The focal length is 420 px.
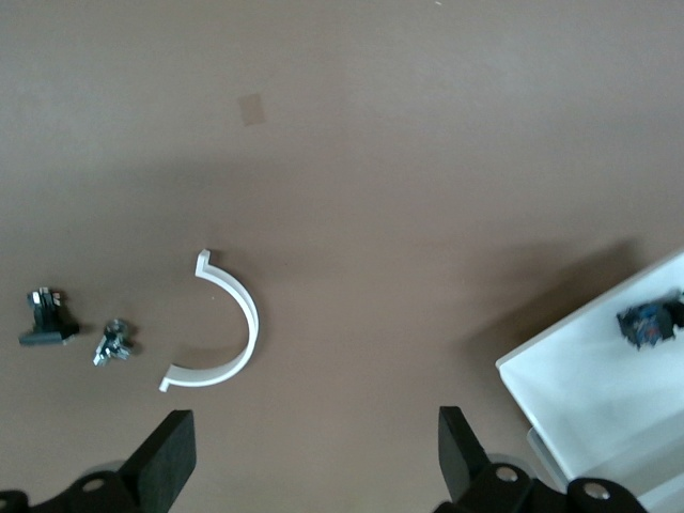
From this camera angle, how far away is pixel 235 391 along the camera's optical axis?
55.1cm

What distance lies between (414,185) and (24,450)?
63.2cm

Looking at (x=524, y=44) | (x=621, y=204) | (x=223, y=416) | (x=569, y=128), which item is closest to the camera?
(x=524, y=44)

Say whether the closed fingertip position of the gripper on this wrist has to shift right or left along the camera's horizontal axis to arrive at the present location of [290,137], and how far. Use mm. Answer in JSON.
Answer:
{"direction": "left", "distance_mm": 49}

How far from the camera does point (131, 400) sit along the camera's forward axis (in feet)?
1.796

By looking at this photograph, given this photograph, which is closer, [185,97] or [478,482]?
[478,482]

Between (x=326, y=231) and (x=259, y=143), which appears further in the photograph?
(x=326, y=231)

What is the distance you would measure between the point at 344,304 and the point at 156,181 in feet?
0.844

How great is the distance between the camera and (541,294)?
52.3cm

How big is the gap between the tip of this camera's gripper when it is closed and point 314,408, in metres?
0.428

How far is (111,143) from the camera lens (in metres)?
0.436

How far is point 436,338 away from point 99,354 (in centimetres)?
42.1

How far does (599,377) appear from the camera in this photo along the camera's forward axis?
0.505 metres

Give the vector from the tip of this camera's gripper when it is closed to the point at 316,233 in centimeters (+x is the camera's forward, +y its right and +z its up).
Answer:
(31.7, -2.3, 9.4)

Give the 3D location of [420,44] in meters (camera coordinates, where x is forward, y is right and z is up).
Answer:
(0.418, 0.076, 0.220)

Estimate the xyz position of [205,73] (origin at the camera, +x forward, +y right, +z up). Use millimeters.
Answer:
(417, -142, 191)

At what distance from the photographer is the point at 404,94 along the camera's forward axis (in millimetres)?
433

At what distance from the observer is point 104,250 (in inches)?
18.74

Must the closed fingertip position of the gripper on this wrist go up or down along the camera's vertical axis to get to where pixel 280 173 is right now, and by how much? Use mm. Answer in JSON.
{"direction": "up", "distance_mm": 158}

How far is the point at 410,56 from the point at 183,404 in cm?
51.0

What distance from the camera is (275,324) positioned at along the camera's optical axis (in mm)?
519

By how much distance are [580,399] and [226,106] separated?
0.540m

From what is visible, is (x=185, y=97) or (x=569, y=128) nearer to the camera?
(x=185, y=97)

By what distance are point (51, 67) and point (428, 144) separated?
1.281ft

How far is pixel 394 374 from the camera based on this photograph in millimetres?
554

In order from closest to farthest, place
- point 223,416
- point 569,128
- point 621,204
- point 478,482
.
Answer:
point 478,482
point 569,128
point 621,204
point 223,416

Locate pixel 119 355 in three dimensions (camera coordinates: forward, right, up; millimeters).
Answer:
(510, -280, -117)
